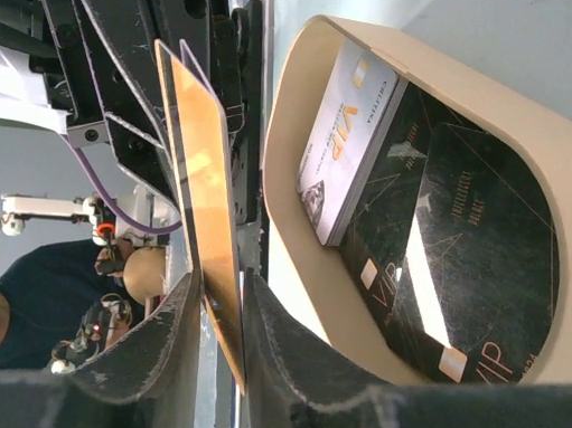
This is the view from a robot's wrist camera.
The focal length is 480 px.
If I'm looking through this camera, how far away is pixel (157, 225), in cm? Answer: Maybe 92.4 cm.
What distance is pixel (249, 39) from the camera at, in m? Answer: 0.425 m.
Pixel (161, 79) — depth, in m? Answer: About 0.130 m from the camera.
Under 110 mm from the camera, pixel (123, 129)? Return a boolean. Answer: False
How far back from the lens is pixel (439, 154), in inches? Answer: Roughly 6.3 in.
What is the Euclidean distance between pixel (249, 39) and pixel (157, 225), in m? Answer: approx 0.573 m
